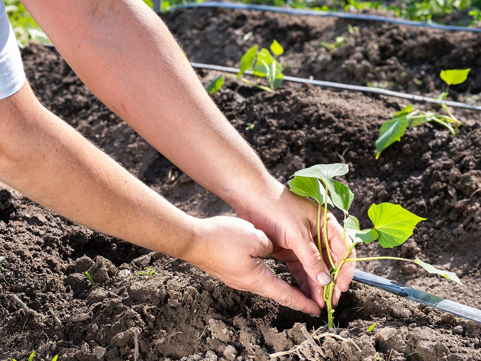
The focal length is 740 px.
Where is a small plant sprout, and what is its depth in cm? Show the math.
Location: (380, 216)
Opposite edges: (296, 172), (462, 284)
Size in pixels = sqrt((462 - 296)**2 + (284 - 172)**2) = 200 px
True size ~ 22.0 cm
Depth = focal length * true size / size in pixels = 740 * 22.0 / 200 = 81.4 cm
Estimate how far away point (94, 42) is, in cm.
83.9
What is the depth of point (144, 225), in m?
0.751
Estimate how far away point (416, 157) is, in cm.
119.9
